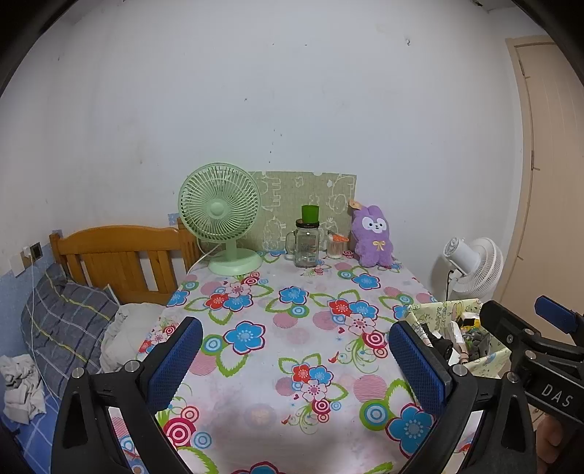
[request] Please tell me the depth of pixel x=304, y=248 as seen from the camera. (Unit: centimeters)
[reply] 68.0
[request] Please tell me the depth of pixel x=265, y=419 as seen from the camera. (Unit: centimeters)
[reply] 25.7
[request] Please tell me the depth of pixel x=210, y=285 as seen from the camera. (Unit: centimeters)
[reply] 58.7
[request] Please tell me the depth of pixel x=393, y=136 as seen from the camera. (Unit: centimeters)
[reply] 68.1
